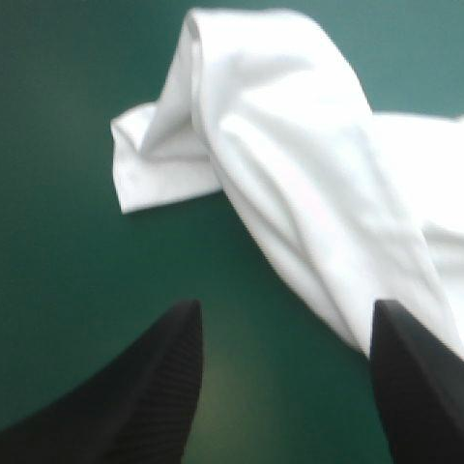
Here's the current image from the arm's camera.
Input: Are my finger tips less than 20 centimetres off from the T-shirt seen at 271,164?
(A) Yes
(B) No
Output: (A)
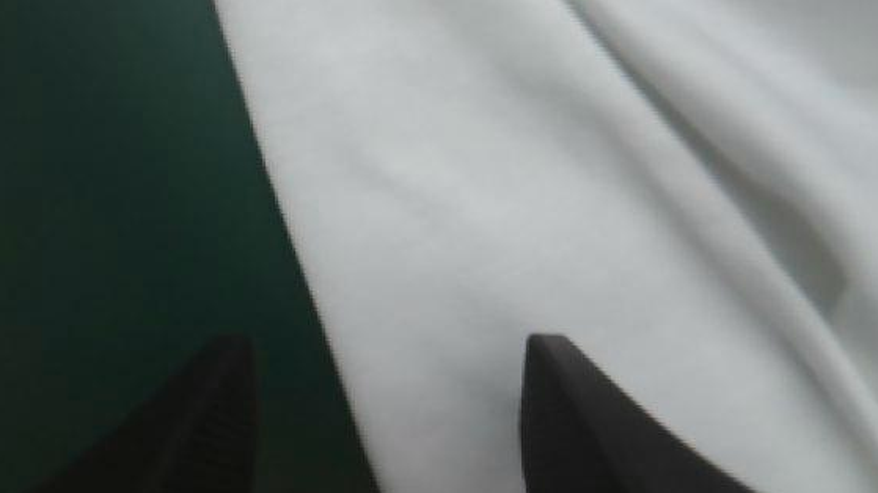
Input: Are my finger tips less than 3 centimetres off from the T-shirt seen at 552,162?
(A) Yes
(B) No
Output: (B)
